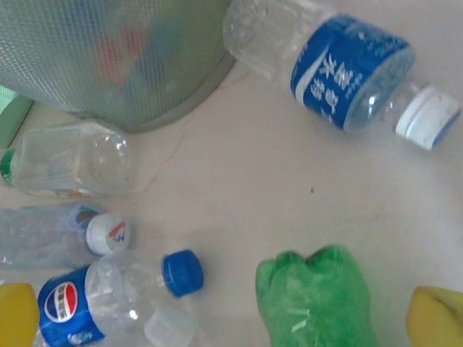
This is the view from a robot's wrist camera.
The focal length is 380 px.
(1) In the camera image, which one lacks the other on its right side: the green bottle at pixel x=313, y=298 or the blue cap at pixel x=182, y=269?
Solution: the green bottle
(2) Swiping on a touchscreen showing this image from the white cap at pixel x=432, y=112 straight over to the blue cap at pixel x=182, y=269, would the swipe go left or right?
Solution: left
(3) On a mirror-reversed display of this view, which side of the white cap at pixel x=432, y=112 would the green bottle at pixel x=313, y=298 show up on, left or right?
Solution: right
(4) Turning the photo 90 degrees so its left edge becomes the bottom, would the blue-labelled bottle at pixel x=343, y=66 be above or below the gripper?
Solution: above
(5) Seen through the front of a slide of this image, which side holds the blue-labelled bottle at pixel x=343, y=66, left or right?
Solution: right
